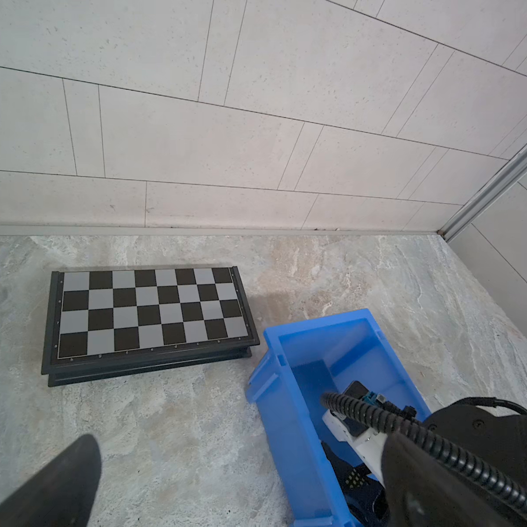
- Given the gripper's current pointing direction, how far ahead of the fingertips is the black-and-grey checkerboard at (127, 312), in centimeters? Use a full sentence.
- In the pointing direction, the distance still to close between the jaws and the black-and-grey checkerboard at (127, 312) is 23.7 cm.
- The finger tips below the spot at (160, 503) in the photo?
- No.
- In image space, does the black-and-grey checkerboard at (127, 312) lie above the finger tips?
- Yes.
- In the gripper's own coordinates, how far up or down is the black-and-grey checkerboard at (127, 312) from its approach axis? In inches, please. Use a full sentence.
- In the tool frame, the vertical correction needed to align with the black-and-grey checkerboard at (127, 312) is 4.5 in down.
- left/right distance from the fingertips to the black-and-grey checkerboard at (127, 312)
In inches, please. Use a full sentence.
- Seen from the wrist camera, the black-and-grey checkerboard at (127, 312) is offset from the fingertips by 5.7 in left.
